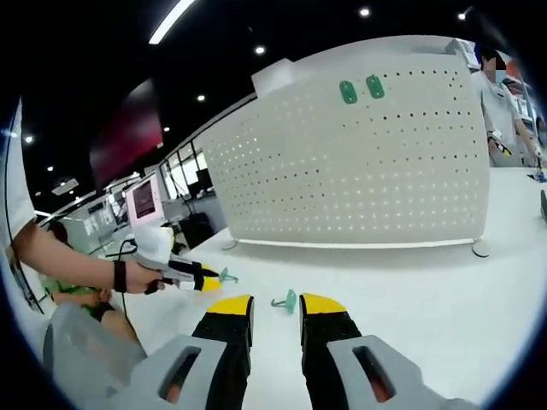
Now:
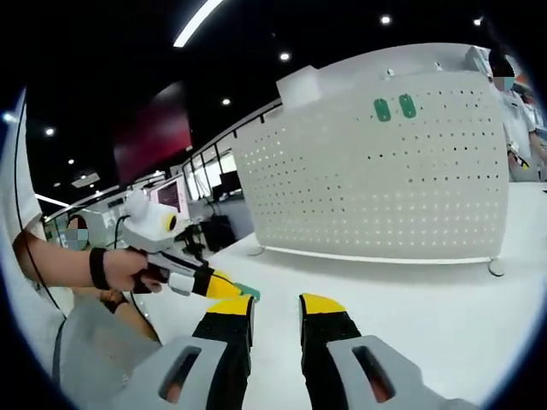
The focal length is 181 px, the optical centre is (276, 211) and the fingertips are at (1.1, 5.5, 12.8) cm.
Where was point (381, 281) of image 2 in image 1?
[358, 267]
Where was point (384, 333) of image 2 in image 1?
[371, 324]
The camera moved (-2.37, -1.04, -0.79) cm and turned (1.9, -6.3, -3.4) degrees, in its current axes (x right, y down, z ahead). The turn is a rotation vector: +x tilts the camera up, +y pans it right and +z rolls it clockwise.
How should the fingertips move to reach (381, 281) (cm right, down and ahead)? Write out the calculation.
Match in image 1: (358, 267)
Lens distortion: too large to triangulate
Estimated depth: about 29.3 cm
Right of the camera: about 20.7 cm
Down from the camera: about 13.8 cm
Offset = (right, down, depth) - fingertips = (20.7, 13.8, 29.3) - (1.1, 5.5, 12.8) = (19.6, 8.3, 16.5) cm
Between the fingers? no
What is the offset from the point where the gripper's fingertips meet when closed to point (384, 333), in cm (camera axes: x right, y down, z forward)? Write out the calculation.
Match in image 1: (371, 324)
Lens distortion: too large to triangulate
Estimated depth: about 18.1 cm
Right of the camera: about 15.5 cm
Down from the camera: about 17.6 cm
Offset = (right, down, depth) - fingertips = (15.5, 17.6, 18.1) - (1.1, 5.5, 12.8) = (14.4, 12.1, 5.3) cm
Between the fingers? no
